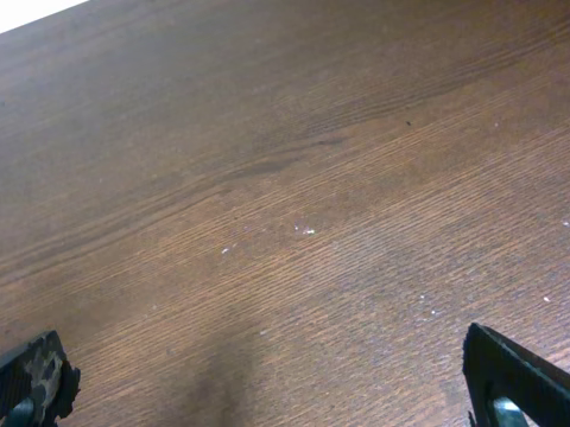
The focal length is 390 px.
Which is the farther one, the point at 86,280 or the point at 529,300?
the point at 86,280

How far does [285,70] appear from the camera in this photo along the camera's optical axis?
36.2cm

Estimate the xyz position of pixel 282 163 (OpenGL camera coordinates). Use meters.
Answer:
(-0.003, 0.038, -0.294)

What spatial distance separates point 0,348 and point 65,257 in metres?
0.068

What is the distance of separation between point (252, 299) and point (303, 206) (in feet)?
0.245

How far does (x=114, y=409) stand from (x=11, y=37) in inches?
19.97

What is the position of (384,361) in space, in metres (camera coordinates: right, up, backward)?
(0.052, -0.078, -0.207)

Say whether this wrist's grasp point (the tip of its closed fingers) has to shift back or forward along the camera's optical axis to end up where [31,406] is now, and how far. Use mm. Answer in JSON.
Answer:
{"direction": "back", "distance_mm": 24}

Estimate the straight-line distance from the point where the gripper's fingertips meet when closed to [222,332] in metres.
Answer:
0.135

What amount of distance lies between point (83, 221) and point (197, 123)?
125 mm

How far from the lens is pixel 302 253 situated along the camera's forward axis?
24.8 cm

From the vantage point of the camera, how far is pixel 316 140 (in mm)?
305

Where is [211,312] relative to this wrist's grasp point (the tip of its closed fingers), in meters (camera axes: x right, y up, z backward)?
(-0.035, -0.025, -0.135)

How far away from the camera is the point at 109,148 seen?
32.3cm

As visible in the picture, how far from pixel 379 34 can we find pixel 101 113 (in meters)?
0.278

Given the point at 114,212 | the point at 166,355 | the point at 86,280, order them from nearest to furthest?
the point at 166,355, the point at 86,280, the point at 114,212

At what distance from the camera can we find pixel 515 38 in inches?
13.96

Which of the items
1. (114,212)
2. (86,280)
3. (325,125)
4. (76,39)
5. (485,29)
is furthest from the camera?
(76,39)

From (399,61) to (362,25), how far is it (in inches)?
2.76

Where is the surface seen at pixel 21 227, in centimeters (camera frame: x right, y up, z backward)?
(-20.5, -1.1, -28.1)

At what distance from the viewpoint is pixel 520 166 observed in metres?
0.273

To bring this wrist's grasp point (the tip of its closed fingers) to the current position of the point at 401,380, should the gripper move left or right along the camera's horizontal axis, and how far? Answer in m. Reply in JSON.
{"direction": "right", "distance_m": 0.068}

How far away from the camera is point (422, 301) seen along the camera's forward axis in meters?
0.224

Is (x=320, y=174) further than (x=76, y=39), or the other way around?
(x=76, y=39)

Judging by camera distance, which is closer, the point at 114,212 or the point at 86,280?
the point at 86,280

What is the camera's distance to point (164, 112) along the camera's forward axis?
0.344m

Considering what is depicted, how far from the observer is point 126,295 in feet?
0.787
